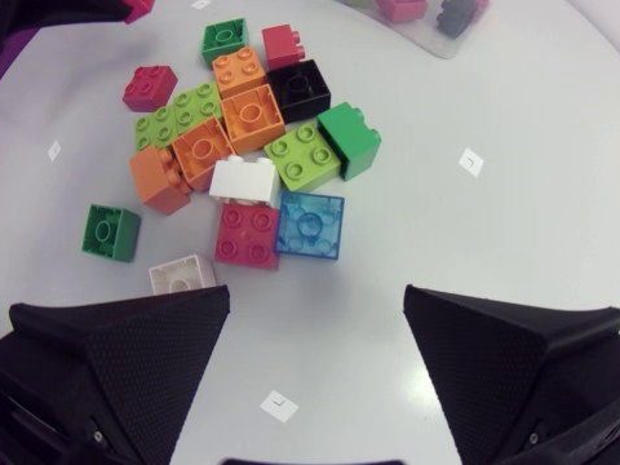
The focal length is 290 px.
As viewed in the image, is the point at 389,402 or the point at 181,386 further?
the point at 389,402

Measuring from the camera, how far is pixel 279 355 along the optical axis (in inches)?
6.13

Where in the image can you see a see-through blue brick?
(310, 225)

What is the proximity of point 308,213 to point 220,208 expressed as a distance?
0.058 meters

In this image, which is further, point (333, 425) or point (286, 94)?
point (286, 94)

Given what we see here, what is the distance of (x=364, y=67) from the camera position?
0.608 feet

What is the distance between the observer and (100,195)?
6.97 inches

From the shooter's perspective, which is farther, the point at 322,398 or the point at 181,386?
the point at 322,398

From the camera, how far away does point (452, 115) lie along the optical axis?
177mm

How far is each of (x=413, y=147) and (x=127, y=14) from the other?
0.193 meters

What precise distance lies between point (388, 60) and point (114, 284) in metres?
0.253

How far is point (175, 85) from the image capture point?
0.189 meters

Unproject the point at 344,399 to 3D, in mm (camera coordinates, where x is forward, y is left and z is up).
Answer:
(150, -19, -97)

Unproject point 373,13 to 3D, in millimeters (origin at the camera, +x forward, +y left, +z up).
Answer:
(187, -51, 179)

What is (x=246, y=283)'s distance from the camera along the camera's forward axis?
0.536 feet

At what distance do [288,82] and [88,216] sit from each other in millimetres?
153

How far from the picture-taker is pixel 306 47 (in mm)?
190

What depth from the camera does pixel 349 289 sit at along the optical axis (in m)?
0.161
